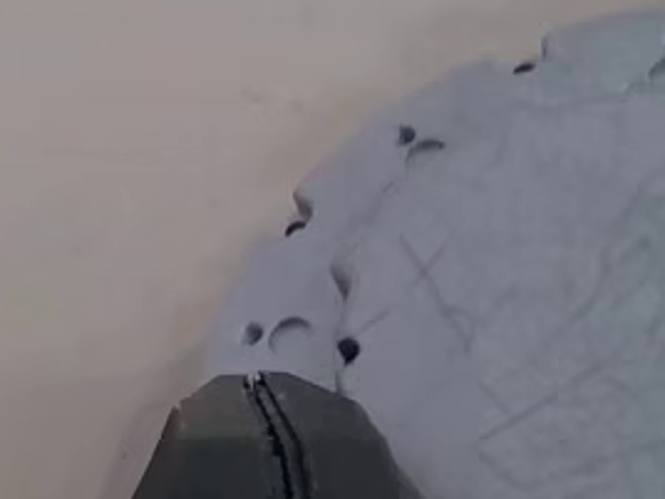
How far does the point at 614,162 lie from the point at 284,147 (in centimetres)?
5.6

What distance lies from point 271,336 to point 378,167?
27 mm

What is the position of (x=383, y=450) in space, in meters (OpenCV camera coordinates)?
(0.004, 0.017, 0.080)

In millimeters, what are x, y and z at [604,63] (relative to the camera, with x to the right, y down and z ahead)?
(32, -22, 127)

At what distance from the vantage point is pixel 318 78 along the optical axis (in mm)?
167

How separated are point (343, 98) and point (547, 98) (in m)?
0.045

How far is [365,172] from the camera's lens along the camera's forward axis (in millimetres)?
124

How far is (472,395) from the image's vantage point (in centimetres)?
9.8

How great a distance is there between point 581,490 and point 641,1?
108 mm

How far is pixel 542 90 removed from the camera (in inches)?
4.96

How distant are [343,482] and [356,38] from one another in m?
0.112

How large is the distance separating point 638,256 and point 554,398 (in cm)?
2.0

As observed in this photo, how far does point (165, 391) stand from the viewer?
0.404 ft

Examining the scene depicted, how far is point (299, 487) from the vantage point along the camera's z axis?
7.5 centimetres

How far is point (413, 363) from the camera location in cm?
10.3

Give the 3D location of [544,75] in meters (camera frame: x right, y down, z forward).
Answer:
(0.025, -0.021, 0.128)

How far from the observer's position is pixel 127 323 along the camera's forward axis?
0.431 ft

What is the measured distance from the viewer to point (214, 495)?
0.236 feet
